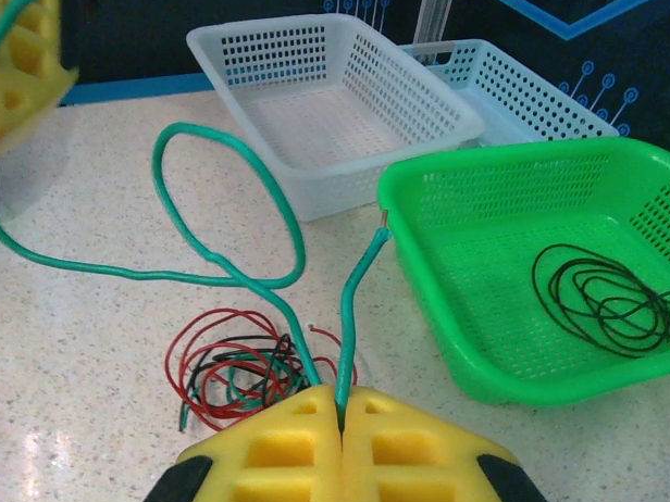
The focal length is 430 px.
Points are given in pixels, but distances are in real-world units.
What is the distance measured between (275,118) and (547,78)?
0.409 meters

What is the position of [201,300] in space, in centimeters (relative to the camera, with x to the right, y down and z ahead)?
(-13.0, 4.8, 41.4)

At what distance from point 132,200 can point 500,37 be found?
0.618 metres

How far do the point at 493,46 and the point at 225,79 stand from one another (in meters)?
0.435

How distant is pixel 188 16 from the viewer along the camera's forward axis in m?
0.661

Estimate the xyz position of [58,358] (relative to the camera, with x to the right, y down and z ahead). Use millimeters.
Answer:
(-238, 92, 362)

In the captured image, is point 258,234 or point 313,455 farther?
point 258,234

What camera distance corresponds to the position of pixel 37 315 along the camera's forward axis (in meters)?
0.387

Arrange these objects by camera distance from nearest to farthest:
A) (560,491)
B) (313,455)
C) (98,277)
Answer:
1. (313,455)
2. (560,491)
3. (98,277)

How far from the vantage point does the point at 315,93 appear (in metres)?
0.685

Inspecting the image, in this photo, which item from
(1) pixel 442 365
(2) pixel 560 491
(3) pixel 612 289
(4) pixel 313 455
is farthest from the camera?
(3) pixel 612 289

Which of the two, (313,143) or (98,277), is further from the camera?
(313,143)

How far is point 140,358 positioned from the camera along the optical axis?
0.369 meters

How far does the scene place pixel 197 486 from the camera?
0.057 metres

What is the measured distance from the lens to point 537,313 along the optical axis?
17.13 inches

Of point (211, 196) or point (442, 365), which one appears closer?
point (442, 365)

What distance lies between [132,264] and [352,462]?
429 millimetres

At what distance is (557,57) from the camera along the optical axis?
606 millimetres

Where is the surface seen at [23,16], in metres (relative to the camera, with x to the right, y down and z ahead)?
(-0.091, -0.069, 0.124)

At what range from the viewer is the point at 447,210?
18.83 inches

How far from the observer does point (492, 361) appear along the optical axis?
1.292ft

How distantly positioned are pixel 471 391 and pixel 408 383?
0.176 feet

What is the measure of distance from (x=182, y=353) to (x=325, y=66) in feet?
1.693
